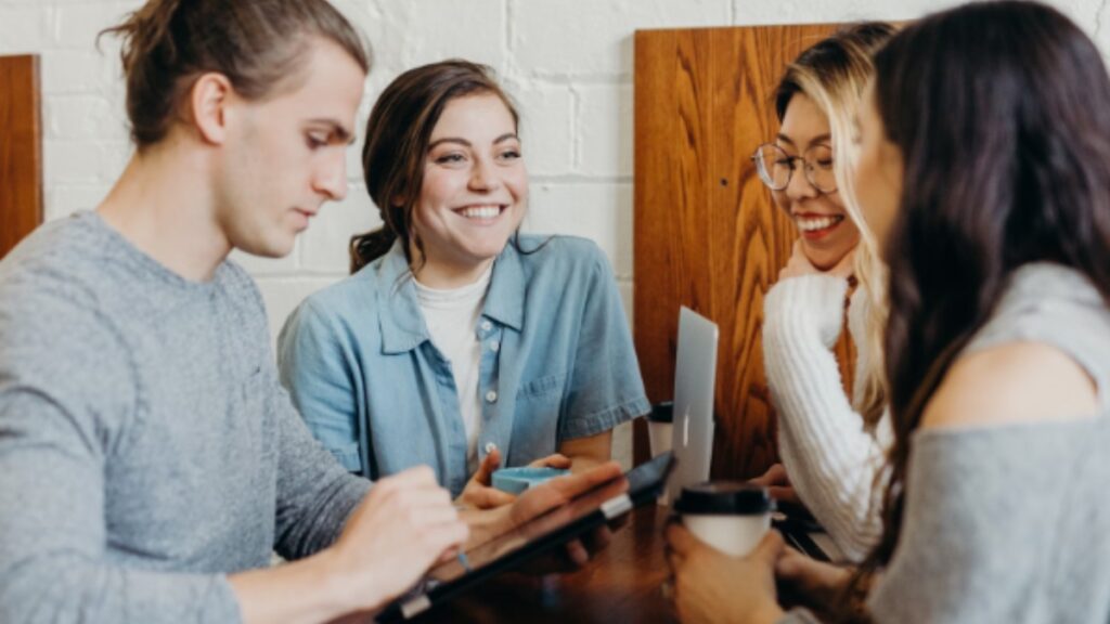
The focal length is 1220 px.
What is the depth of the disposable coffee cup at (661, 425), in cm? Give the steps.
Opposite edges: (661, 402), (658, 454)
Actual size ≈ 6.7 cm
Apparent size = √((661 - 658)² + (454 - 402)²) = 52 px
Distance from the camera = focal length × actual size / apparent size = 1220 × 6.7 / 52 = 157.2 cm
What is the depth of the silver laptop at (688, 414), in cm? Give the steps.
Opposite edges: (685, 306), (670, 501)
Actual size ≈ 20.7 cm
Apparent size = √((685 - 670)² + (501 - 306)²) = 196 px
Distance from the camera = focal length × actual size / apparent size = 1220 × 20.7 / 196 = 128.8 cm
